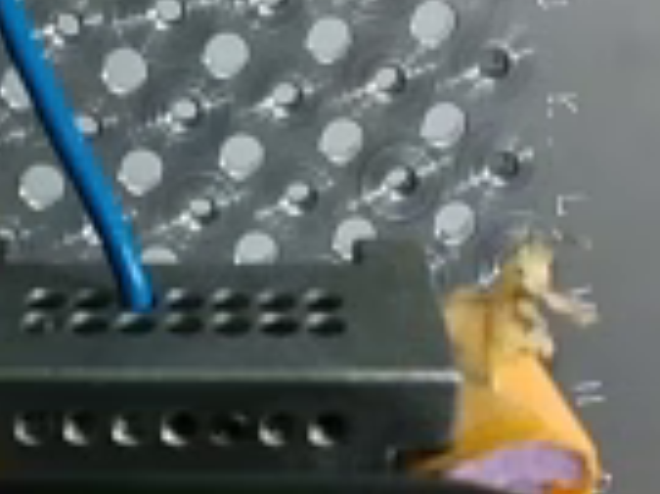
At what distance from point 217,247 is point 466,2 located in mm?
74

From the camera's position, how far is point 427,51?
314mm

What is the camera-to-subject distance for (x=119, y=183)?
0.32m

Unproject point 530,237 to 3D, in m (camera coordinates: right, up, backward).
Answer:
(0.043, 0.002, -0.326)

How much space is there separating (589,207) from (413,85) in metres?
0.05

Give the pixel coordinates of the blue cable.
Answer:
(2, 2)

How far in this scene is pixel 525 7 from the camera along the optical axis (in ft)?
1.02

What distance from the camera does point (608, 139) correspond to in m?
0.32

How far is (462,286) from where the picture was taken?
0.33 metres

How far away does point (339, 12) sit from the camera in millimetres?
310

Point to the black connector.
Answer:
(173, 374)

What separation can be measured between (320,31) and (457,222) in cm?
5.1

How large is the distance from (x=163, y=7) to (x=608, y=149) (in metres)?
0.10

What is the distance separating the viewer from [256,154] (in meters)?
0.32

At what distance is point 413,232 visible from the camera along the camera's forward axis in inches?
12.74

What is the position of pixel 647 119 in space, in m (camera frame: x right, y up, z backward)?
(0.067, 0.027, -0.320)
